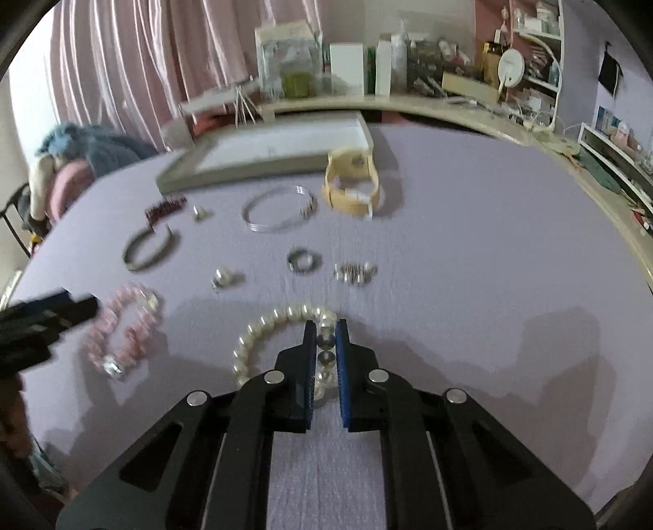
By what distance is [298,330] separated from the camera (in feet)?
0.495

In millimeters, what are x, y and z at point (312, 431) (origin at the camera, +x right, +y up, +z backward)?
(-7, -86, -110)

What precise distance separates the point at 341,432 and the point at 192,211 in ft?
0.872

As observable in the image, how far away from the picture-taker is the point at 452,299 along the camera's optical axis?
0.156 m

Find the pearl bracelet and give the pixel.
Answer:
(278,318)

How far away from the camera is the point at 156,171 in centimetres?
38.3

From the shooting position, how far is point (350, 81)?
642 mm

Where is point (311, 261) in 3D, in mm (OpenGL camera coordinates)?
(-11, 3, -189)

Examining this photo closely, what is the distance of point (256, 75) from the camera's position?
0.821m

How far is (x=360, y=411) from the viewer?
65mm

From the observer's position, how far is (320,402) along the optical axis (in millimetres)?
121

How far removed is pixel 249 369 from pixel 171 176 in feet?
1.069

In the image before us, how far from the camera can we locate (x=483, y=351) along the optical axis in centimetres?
12.8

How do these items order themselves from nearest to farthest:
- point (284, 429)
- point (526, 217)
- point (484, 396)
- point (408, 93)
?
point (284, 429)
point (484, 396)
point (526, 217)
point (408, 93)

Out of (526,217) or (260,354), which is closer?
(260,354)

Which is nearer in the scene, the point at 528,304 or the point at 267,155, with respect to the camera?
the point at 528,304

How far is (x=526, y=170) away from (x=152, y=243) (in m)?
0.532

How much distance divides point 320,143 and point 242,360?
0.324 meters
